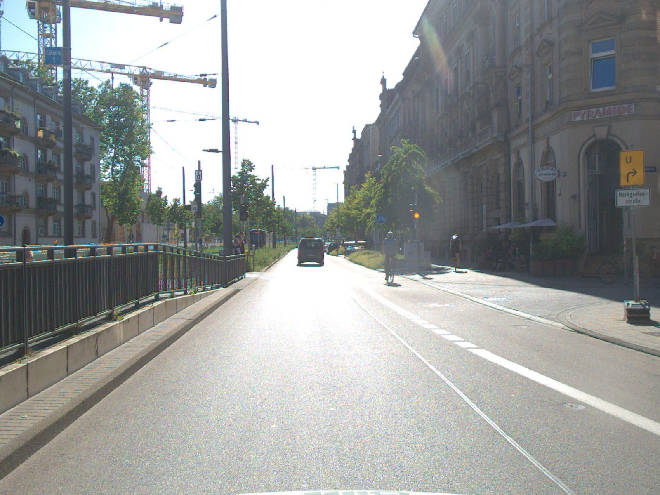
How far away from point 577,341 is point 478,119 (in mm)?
29058

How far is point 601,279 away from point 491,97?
1705cm

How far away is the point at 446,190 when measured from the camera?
159ft

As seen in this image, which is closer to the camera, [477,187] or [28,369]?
[28,369]

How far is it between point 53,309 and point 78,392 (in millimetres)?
1048

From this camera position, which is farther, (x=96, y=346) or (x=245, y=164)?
(x=245, y=164)

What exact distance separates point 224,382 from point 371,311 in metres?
7.42

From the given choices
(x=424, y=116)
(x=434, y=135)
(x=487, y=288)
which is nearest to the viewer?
(x=487, y=288)

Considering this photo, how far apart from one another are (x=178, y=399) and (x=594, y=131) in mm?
23030

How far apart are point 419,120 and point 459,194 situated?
51.6 ft

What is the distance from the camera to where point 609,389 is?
278 inches

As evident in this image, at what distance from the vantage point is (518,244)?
98.2ft

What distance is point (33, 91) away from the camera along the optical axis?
60.3m

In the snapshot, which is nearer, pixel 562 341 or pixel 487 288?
pixel 562 341

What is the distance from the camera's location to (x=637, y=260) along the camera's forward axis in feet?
74.2

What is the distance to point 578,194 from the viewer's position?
25989 millimetres

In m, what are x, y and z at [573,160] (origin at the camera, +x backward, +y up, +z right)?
(-26.04, 3.22, 9.50)

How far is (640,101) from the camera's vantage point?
80.4 feet

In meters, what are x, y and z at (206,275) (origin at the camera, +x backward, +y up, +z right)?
(-17.61, -0.71, -3.27)

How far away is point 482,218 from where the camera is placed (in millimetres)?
40805

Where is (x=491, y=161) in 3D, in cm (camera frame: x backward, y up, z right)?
(-3632, 448, 880)

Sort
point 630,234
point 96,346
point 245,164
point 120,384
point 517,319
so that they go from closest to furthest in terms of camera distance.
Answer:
point 120,384 → point 96,346 → point 517,319 → point 630,234 → point 245,164

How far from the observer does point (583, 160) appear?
2583 centimetres
